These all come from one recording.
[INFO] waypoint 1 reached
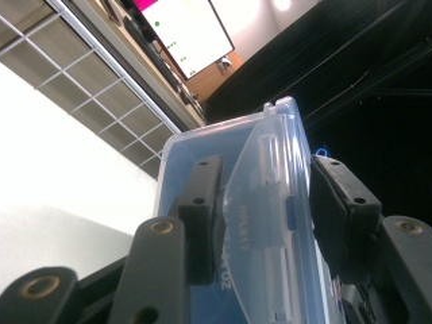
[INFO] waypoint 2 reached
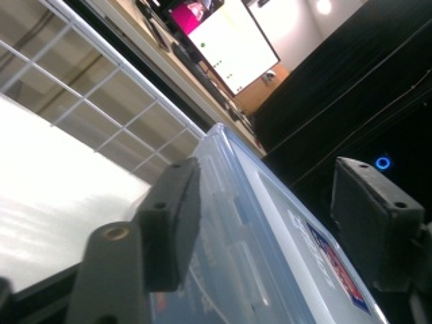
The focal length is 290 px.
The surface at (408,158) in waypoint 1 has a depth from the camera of 1.25 m.
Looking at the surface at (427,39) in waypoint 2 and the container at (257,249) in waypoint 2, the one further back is the surface at (427,39) in waypoint 2.
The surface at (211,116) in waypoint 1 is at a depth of 2.06 m.
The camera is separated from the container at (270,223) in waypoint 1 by 0.09 m.
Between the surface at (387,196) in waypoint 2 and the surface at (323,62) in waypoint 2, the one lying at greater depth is the surface at (323,62) in waypoint 2.
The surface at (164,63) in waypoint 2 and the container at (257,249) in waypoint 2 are 1.25 m apart.
